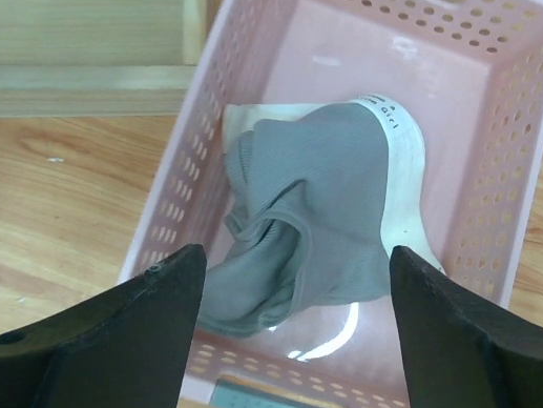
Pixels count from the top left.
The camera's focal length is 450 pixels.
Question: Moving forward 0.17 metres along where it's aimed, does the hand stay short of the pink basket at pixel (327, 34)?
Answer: yes

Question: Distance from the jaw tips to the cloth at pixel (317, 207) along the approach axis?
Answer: 0.086 metres

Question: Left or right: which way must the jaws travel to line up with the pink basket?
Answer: right

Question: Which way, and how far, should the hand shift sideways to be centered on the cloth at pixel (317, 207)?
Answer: right by 0.007 metres

